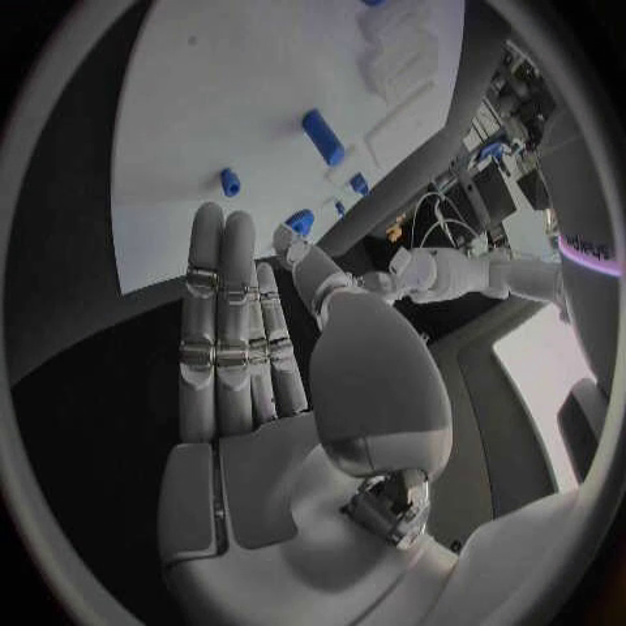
larger camera distance the spot at pixel column 403, row 258 or the spot at pixel column 431, row 317	The spot at pixel column 431, row 317.
larger camera distance the spot at pixel column 202, row 187 or the spot at pixel column 453, row 350	The spot at pixel column 453, row 350.
larger camera distance the spot at pixel column 337, row 178 or the spot at pixel column 174, row 273	The spot at pixel column 337, row 178.
the spot at pixel column 303, row 188 camera depth	20.2 centimetres.
